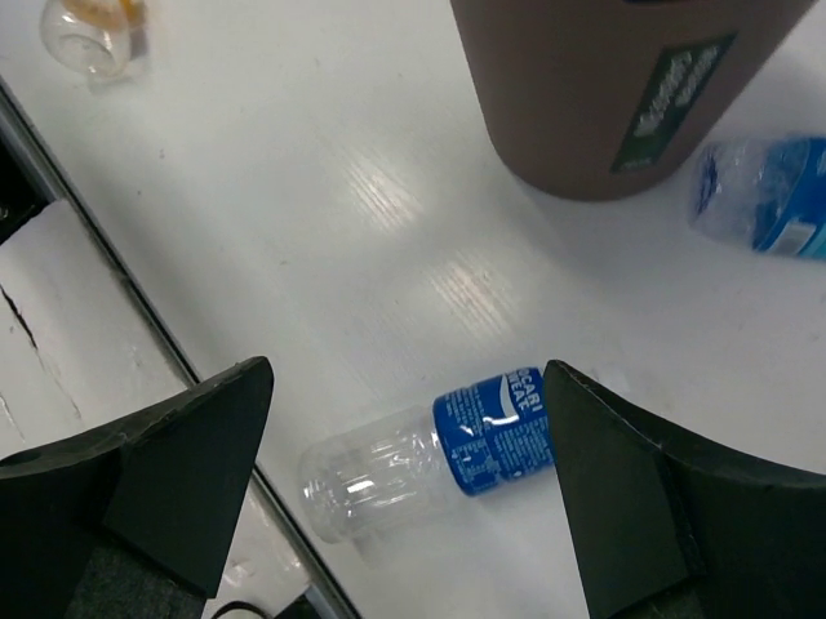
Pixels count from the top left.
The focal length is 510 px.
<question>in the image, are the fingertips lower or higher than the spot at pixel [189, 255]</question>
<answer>lower</answer>
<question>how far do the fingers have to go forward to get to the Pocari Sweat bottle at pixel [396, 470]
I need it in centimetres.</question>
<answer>5.9 centimeters</answer>
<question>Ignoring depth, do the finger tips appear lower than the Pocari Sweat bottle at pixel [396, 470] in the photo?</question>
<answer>no</answer>
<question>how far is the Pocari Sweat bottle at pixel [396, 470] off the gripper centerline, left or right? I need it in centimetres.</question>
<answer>1.4 centimeters to the left</answer>
